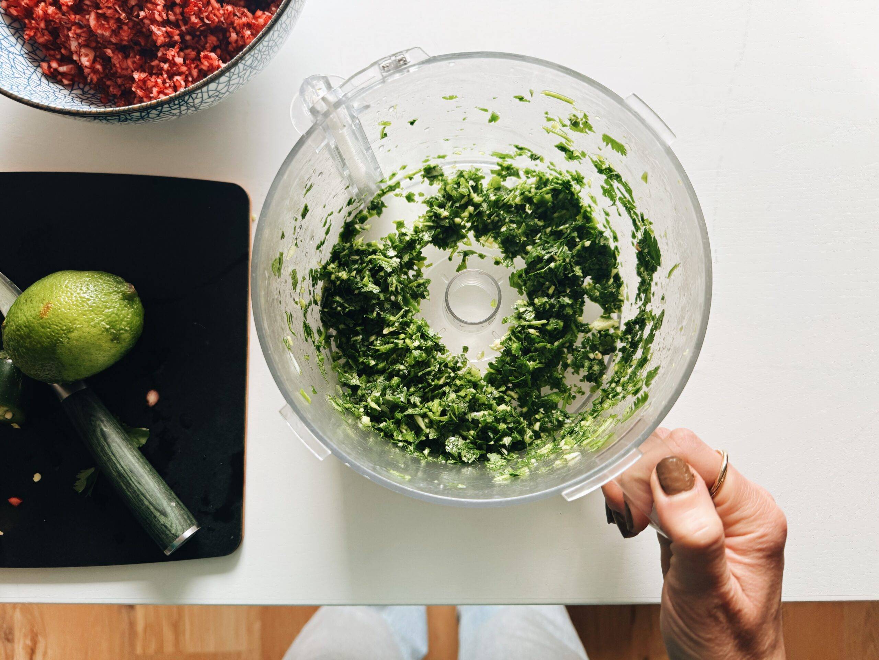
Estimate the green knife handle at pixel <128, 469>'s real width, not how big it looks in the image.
1.9 centimeters
